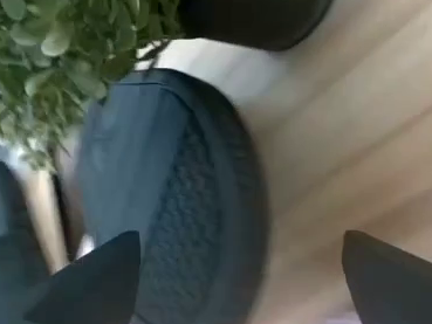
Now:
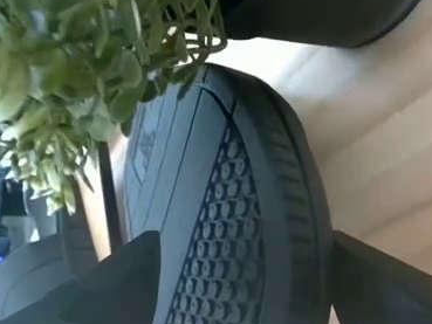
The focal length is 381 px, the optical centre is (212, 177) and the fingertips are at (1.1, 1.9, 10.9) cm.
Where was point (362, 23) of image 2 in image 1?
[284, 31]
